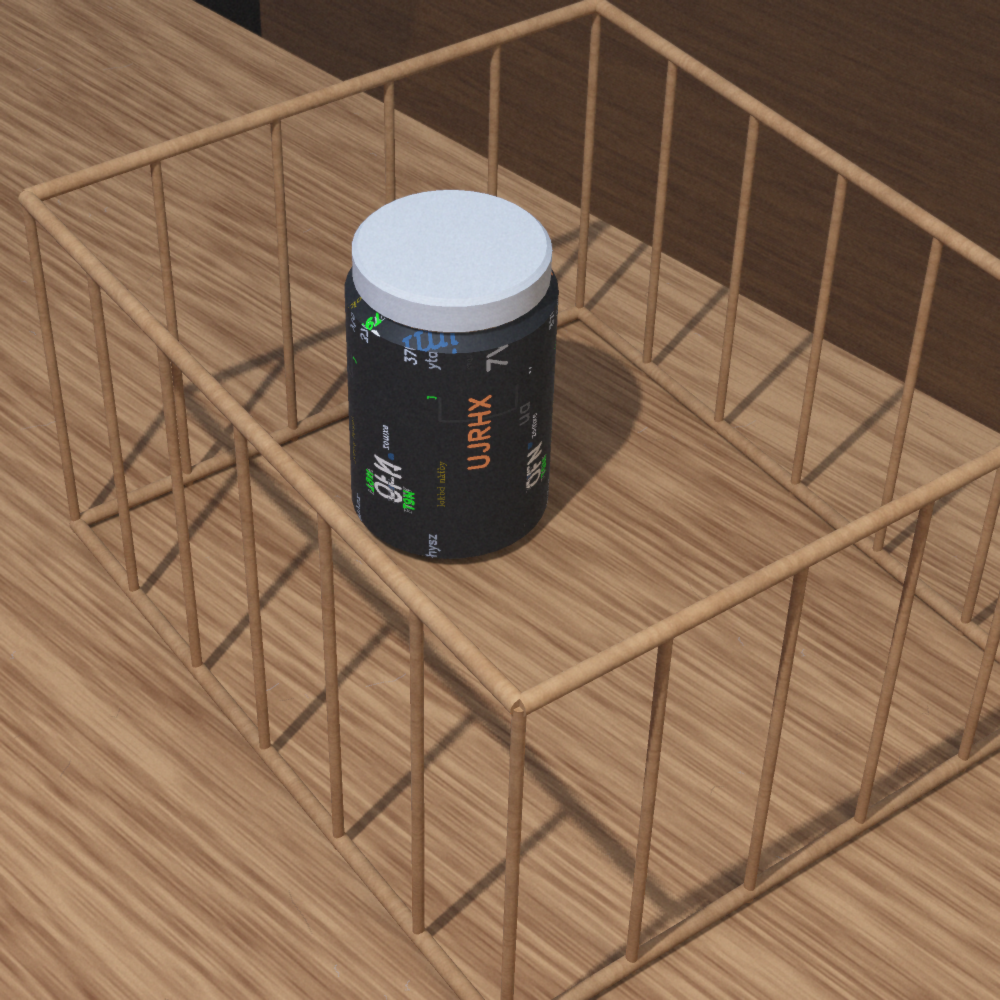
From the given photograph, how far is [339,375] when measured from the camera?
0.886 meters

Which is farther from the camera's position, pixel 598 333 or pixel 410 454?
pixel 598 333

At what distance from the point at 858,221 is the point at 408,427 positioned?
192.3 cm

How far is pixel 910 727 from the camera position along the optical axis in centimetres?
74.2

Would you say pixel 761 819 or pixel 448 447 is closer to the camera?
pixel 761 819

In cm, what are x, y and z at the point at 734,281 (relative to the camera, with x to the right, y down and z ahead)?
(9.2, -8.6, 81.0)

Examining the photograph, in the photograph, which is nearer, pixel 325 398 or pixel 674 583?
pixel 674 583

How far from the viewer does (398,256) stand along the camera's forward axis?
736 millimetres

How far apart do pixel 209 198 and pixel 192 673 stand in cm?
31.6

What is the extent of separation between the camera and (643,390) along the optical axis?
883 mm

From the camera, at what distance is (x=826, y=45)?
9.565 feet

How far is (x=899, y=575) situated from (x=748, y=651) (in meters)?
0.071

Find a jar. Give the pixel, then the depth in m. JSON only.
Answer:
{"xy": [450, 372], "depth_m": 0.733}

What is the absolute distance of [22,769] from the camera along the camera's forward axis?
2.354 ft

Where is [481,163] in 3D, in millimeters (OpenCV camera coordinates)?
(-9, -165, 1013)

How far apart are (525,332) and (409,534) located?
0.100 metres

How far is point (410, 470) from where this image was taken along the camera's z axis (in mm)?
767

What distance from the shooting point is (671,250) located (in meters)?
2.530
